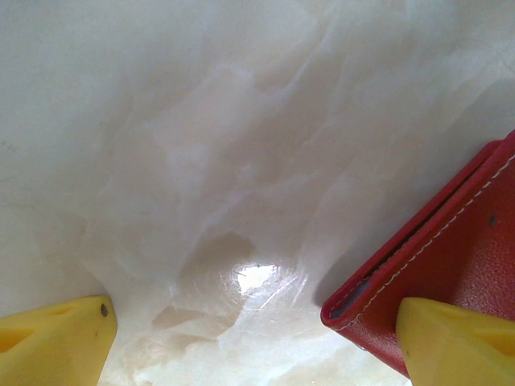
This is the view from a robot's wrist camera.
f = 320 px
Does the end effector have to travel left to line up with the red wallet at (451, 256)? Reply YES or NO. NO.
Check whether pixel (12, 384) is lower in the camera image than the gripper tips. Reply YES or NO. YES.
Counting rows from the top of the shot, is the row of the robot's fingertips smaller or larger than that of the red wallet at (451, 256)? Larger.
